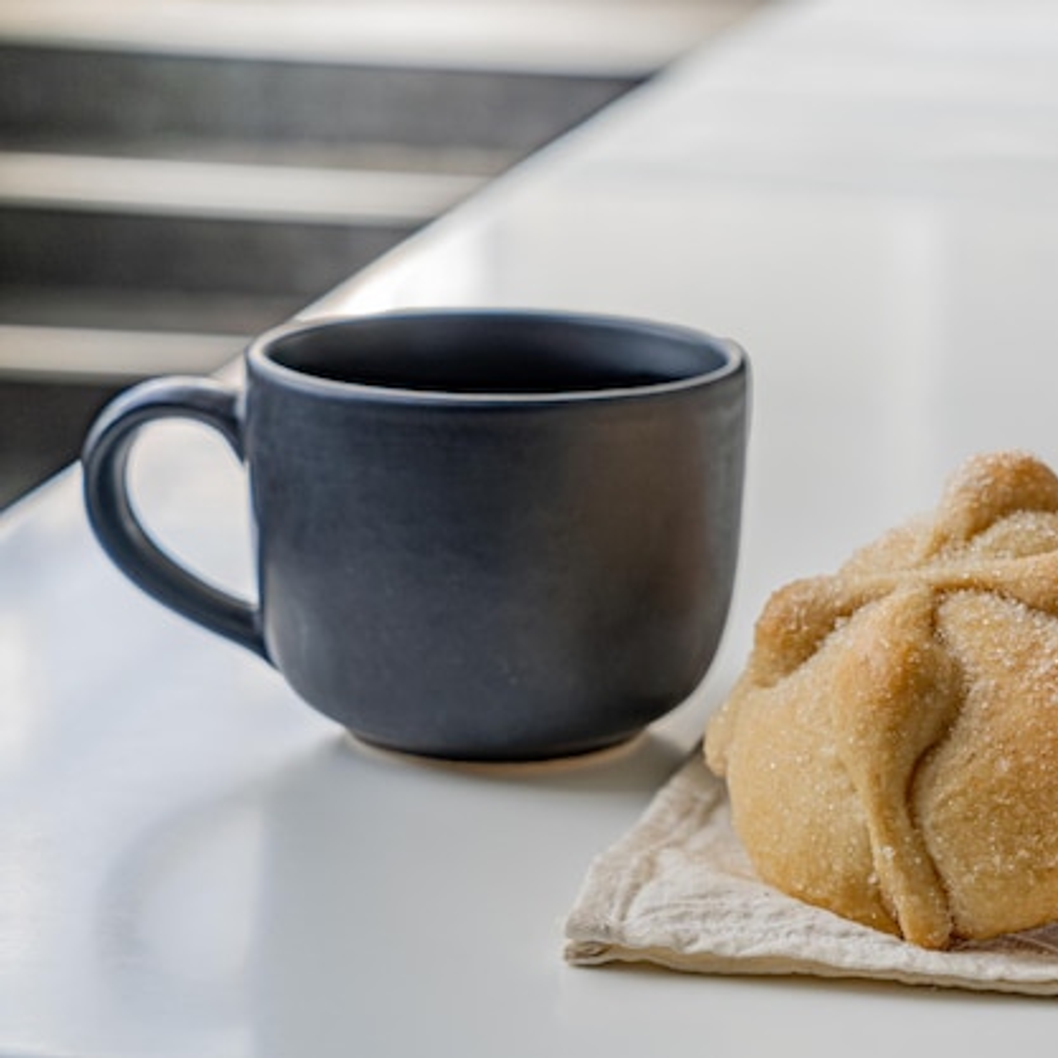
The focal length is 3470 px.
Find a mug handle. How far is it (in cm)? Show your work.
Position in the image: (130, 526)
Edges: (135, 386), (191, 620)
Span in the image = √((191 − 135)² + (620 − 386)²) = 241 px
Real span ≈ 4.7 cm
Distance = focal length × real span / span in the image = 3470 × 4.7 / 241 = 67.7 cm
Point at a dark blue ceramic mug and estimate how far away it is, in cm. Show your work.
Position in the image: (465, 518)
Edges: (90, 498), (734, 539)
Span in the image = √((734 − 90)² + (539 − 498)²) = 645 px
Real span ≈ 12.0 cm
Distance = focal length × real span / span in the image = 3470 × 12.0 / 645 = 64.6 cm
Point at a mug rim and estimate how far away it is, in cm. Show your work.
Position in the image: (488, 399)
Edges: (244, 359), (747, 359)
Span in the image = 747 − 244 = 503 px
Real span ≈ 9.5 cm
Distance = focal length × real span / span in the image = 3470 × 9.5 / 503 = 65.5 cm
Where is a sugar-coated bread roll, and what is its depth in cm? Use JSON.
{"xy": [1000, 714], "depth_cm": 58.0}
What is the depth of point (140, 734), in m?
0.675
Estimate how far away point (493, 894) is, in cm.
60.5
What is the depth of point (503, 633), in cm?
64.1
